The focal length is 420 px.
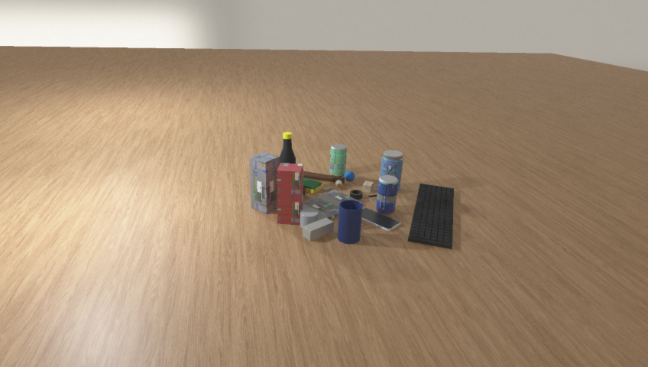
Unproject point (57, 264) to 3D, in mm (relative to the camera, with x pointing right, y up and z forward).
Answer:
(-707, -214, 1110)

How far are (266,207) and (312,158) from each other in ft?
1.833

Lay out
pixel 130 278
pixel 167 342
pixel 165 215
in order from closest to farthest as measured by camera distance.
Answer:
1. pixel 167 342
2. pixel 130 278
3. pixel 165 215

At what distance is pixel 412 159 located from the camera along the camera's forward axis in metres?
1.936

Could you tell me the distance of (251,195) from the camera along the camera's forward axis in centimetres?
141.6

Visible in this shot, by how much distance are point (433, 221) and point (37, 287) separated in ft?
3.681

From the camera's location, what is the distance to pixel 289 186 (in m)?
1.291

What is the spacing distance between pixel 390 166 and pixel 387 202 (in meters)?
0.185

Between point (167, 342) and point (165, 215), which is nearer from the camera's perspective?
point (167, 342)

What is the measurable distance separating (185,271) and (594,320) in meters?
1.015

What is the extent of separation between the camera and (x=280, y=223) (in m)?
1.347

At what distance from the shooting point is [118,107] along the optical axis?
258.6 cm

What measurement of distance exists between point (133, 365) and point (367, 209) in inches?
33.61

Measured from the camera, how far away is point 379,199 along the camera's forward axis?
1.422 m

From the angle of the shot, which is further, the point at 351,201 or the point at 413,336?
the point at 351,201

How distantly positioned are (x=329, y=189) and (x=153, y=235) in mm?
650

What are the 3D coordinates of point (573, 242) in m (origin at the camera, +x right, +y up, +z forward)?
(0.780, -0.185, 1.308)

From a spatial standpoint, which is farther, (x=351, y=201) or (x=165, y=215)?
(x=165, y=215)

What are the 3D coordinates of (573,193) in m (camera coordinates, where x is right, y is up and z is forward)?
(0.984, -0.041, 1.648)

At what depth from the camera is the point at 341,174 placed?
1715 mm

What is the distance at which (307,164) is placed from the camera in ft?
6.021

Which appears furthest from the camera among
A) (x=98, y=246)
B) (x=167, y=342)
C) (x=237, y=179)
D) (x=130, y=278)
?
(x=237, y=179)

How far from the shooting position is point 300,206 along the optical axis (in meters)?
1.326
